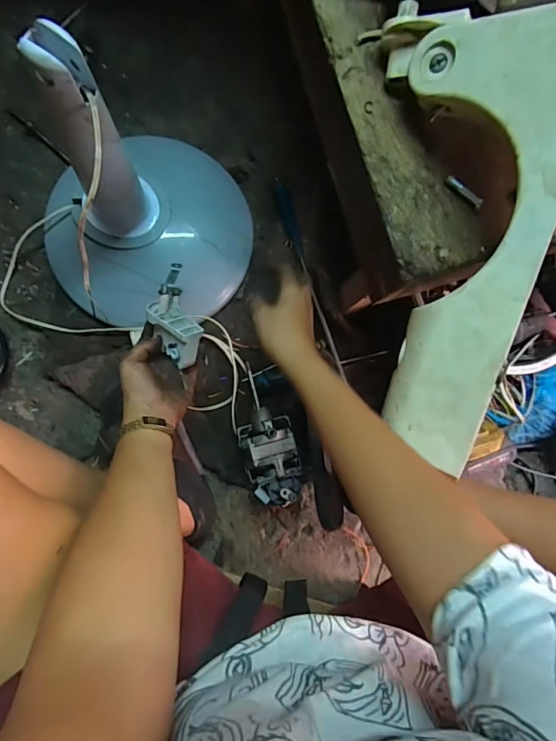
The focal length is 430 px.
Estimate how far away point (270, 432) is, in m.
0.583
